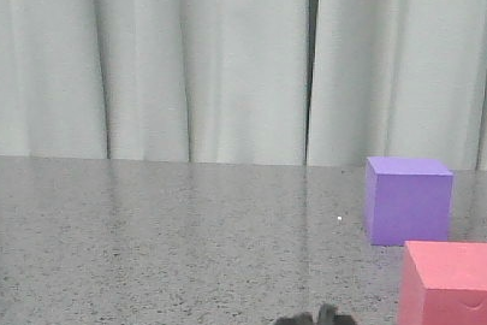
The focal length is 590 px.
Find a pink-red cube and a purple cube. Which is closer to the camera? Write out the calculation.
Pink-red cube: at (476, 306), depth ≈ 26.0 cm
Purple cube: at (407, 190), depth ≈ 45.9 cm
Compare the depths: 26.0 < 45.9
Closer to the camera: pink-red cube
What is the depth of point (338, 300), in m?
0.378
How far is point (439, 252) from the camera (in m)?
0.299
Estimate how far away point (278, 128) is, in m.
0.718
